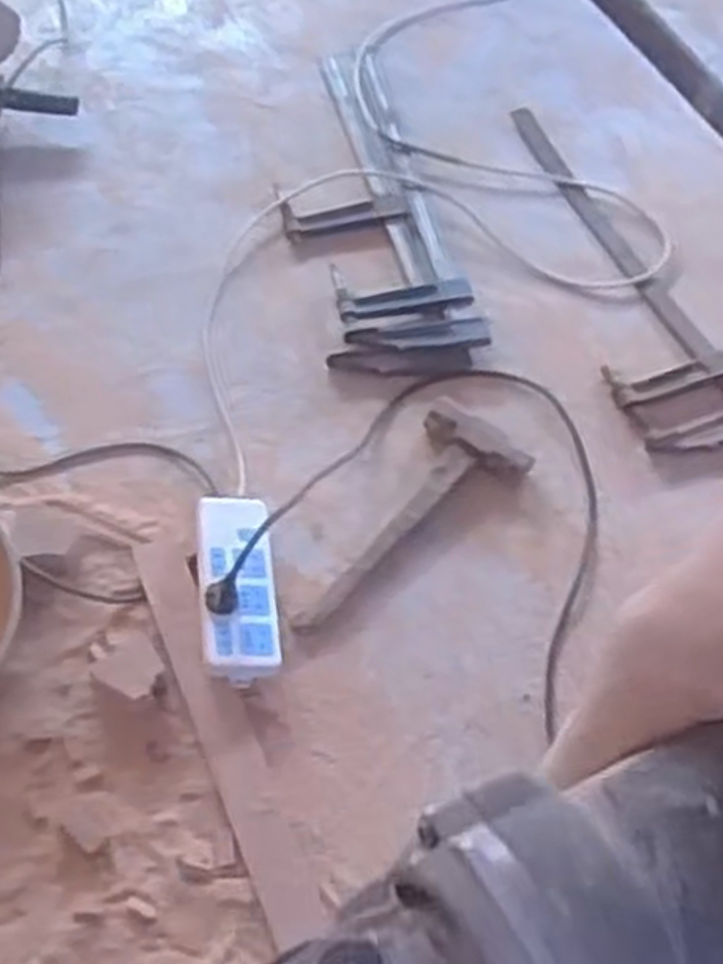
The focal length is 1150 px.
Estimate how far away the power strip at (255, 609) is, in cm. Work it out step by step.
Opposite edges: (226, 497), (246, 681)
Physical size ≈ 19.5 cm
Size in pixels = sqrt((246 - 226)^2 + (681 - 497)^2) = 185 px
Depth = focal length * physical size / size in pixels = 1150 * 19.5 / 185 = 121.2 cm
